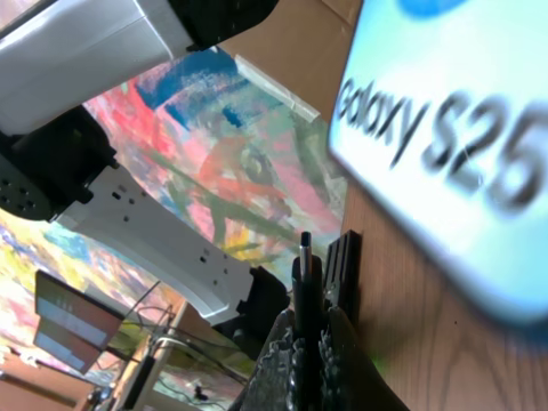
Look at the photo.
1. Compute the depth of the surface at (227, 238) in camera coordinates. (Unit: centimetres)
134.1 cm
2. Tell me if the surface at (330, 383) is nearer to the camera than 10 cm.
yep
3. i need the depth for the surface at (150, 206)
(Unit: centimetres)
37.4 cm
4. What's the distance from my viewpoint to the surface at (393, 341) (centimetres)?
41.4 cm
5. In this image, which is closer: the surface at (297, 41) or the surface at (502, 391)?
the surface at (502, 391)
6. Estimate how far the surface at (330, 383) lies from the surface at (305, 78) in the physical scene. (Unit: centimetres)
87.9 cm
